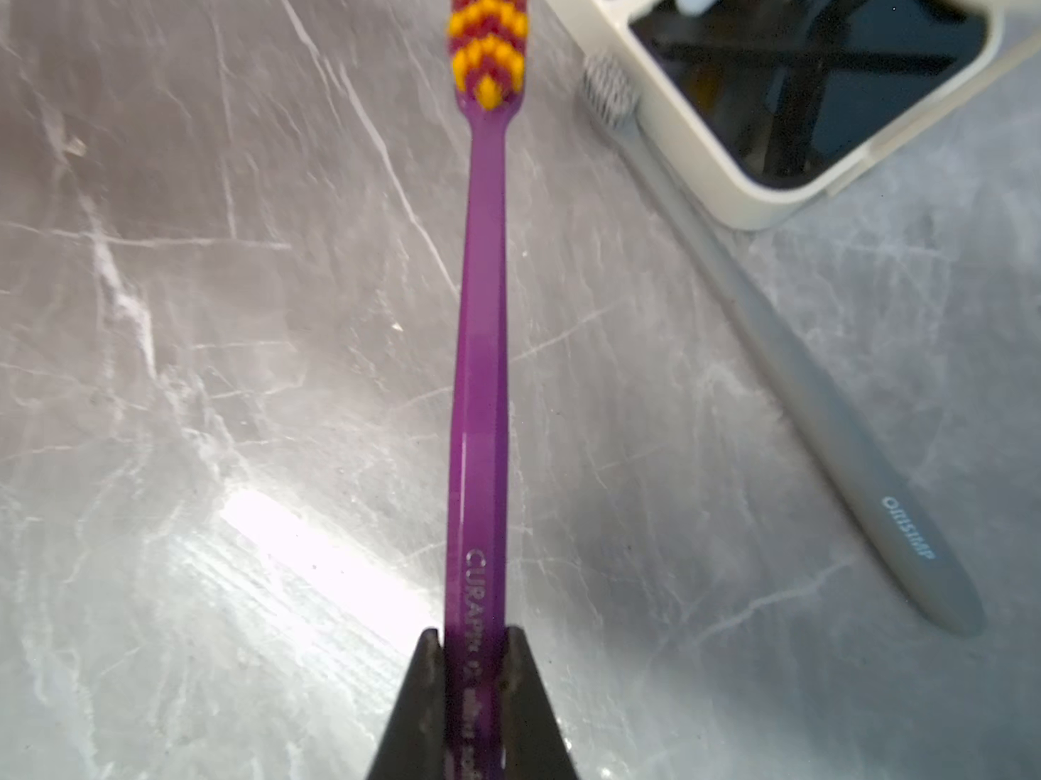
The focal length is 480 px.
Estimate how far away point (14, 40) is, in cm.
17.9
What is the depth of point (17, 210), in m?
0.174
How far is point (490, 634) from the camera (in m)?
0.085
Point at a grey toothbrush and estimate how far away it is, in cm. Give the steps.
Position in the image: (906, 538)
Edge pixels: (587, 59), (971, 635)
Size in the image = √((971 - 587)² + (635 - 59)²) = 692 px
Physical size ≈ 18.6 cm
Distance = focal length · physical size / size in the image = 480 · 18.6 / 692 = 12.9 cm
